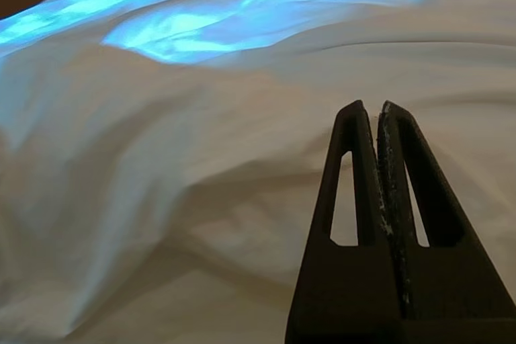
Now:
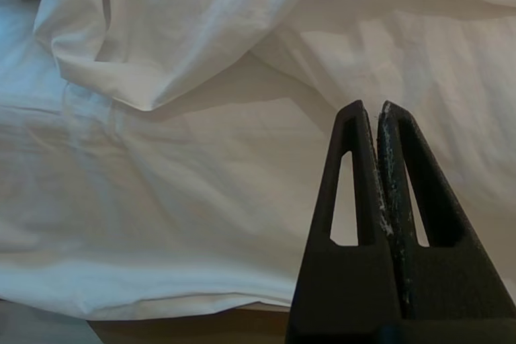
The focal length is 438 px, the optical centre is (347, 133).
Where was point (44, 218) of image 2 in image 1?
out of view
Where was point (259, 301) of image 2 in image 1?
out of view
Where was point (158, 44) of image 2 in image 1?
[57, 268]
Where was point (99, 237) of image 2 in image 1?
out of view
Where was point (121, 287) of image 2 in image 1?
out of view
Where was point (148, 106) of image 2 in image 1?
[65, 328]
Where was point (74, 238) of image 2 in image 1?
out of view
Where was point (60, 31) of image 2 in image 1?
out of view
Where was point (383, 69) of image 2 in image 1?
[264, 238]
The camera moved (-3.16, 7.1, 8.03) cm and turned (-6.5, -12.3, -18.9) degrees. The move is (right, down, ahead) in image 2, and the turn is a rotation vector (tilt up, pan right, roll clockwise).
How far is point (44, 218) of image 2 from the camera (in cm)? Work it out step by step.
Match in image 1: out of view, so can't triangulate
Depth by eye ≈ 46.6 cm
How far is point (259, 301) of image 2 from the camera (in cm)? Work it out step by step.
Match in image 1: out of view, so can't triangulate
Depth by eye ≈ 45.1 cm
